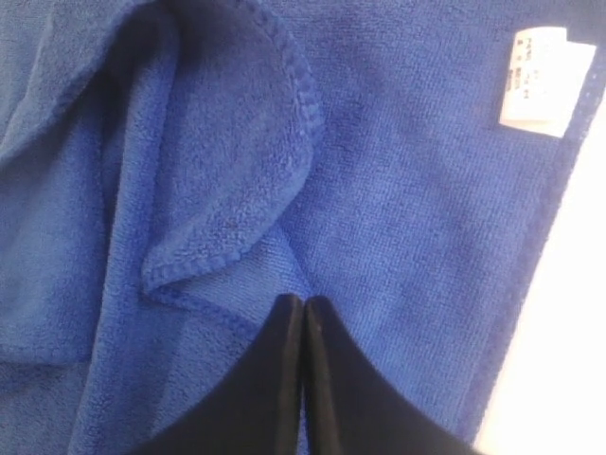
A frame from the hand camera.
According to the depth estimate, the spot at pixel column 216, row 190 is 0.147 m from the camera.
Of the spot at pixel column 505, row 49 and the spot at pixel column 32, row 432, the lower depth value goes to the spot at pixel column 505, row 49.
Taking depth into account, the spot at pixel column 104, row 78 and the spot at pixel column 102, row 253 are 0.060 m apart.
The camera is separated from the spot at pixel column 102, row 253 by 0.163 m.
